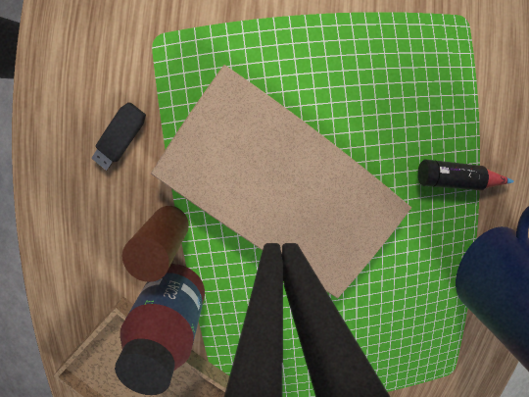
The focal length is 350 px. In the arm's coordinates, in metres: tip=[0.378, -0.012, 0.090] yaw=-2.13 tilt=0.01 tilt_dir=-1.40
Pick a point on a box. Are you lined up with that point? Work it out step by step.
Box: pixel (279, 180)
Going straight down, the gripper lands at: (270, 204)
Offset right in the image ~ 0.005 m
Offset up in the image ~ 0.013 m
Image right, in the arm's axes = (cos(yaw), sin(yaw)) = (cos(-2.13), sin(-2.13)) = (-0.531, -0.848)
Image up, in the arm's axes = (-sin(yaw), cos(yaw)) = (0.848, -0.531)
Move = offset right * image right + offset up * image up = 0.005 * (-0.531, -0.848) + 0.013 * (0.848, -0.531) = (0.008, -0.011) m
New position = tip + move = (0.378, -0.012) + (0.008, -0.011) = (0.386, -0.023) m
Length of the move = sqrt(0.008**2 + (-0.011)**2) = 0.014 m
Lined up (within 0.02 m)? 0.014 < 0.02, so yes
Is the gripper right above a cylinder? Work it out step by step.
Cylinder: pixel (156, 244)
Going straight down, the gripper lands at: (270, 204)
Offset right in the image ~ -0.060 m
Offset up in the image ~ -0.013 m
Image right, in the arm's axes = (cos(yaw), sin(yaw)) = (cos(-2.13), sin(-2.13)) = (-0.531, -0.848)
Image up, in the arm's axes = (-sin(yaw), cos(yaw)) = (0.848, -0.531)
Move = offset right * image right + offset up * image up = -0.060 * (-0.531, -0.848) + (-0.013) * (0.848, -0.531) = (0.021, 0.058) m
New position = tip + move = (0.378, -0.012) + (0.021, 0.058) = (0.399, 0.046) m
Length of the move = sqrt(0.021**2 + 0.058**2) = 0.062 m
Lined up (within 0.02 m)? 0.062 >= 0.02, so no
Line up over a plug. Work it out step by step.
Plug: pixel (119, 135)
Going straight down, the gripper lands at: (270, 204)
Offset right in the image ~ -0.098 m
Offset up in the image ~ 0.039 m
Image right, in the arm's axes = (cos(yaw), sin(yaw)) = (cos(-2.13), sin(-2.13)) = (-0.531, -0.848)
Image up, in the arm's axes = (-sin(yaw), cos(yaw)) = (0.848, -0.531)
Move = offset right * image right + offset up * image up = -0.098 * (-0.531, -0.848) + 0.039 * (0.848, -0.531) = (0.085, 0.062) m
New position = tip + move = (0.378, -0.012) + (0.085, 0.062) = (0.463, 0.050) m
Length of the move = sqrt(0.085**2 + 0.062**2) = 0.105 m
Already lined up (within 0.02 m)? 0.105 >= 0.02, so no
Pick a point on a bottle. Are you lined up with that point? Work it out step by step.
Bottle: pixel (160, 330)
Going straight down, the gripper lands at: (270, 204)
Offset right in the image ~ -0.059 m
Offset up in the image ~ -0.058 m
Image right, in the arm's axes = (cos(yaw), sin(yaw)) = (cos(-2.13), sin(-2.13)) = (-0.531, -0.848)
Image up, in the arm's axes = (-sin(yaw), cos(yaw)) = (0.848, -0.531)
Move = offset right * image right + offset up * image up = -0.059 * (-0.531, -0.848) + (-0.058) * (0.848, -0.531) = (-0.018, 0.081) m
New position = tip + move = (0.378, -0.012) + (-0.018, 0.081) = (0.360, 0.069) m
Length of the move = sqrt((-0.018)**2 + 0.081**2) = 0.083 m
Lined up (within 0.02 m)? 0.083 >= 0.02, so no
